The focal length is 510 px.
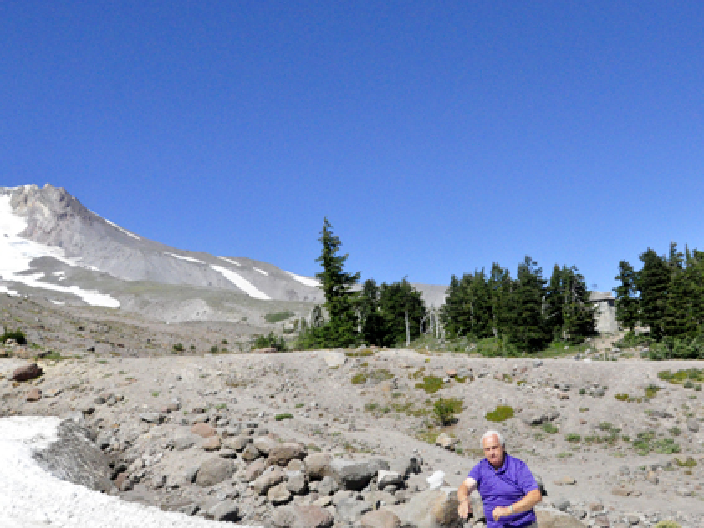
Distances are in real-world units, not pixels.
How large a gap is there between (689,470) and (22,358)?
3067 centimetres

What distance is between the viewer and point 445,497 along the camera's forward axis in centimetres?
1071

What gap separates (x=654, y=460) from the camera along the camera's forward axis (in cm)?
1714

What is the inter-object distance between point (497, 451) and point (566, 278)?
62.6m

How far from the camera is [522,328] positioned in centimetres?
5164

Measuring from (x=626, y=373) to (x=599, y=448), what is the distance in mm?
5919

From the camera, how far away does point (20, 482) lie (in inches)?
529

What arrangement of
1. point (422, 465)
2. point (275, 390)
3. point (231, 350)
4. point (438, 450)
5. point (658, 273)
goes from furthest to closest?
point (231, 350) → point (658, 273) → point (275, 390) → point (438, 450) → point (422, 465)

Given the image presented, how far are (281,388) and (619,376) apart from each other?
1654cm

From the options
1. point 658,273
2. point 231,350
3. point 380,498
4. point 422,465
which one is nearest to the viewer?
point 380,498

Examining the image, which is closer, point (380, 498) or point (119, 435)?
point (380, 498)

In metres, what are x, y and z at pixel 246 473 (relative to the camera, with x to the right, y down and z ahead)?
(-2.85, 5.79, 14.21)

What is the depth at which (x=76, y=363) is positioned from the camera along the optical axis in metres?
26.8

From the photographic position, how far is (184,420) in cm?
1889

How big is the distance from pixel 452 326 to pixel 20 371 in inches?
2258

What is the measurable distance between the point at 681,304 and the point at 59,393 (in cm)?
5294

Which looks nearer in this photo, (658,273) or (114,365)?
(114,365)

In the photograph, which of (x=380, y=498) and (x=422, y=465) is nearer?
(x=380, y=498)

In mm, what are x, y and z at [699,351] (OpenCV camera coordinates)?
(20118, 5095, 27917)

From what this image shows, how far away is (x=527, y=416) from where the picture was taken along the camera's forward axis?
852 inches

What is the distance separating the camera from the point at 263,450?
15.1m

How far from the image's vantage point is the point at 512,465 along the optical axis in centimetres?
581

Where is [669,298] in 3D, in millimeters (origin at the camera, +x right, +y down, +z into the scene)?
(32906, 3588, 50402)
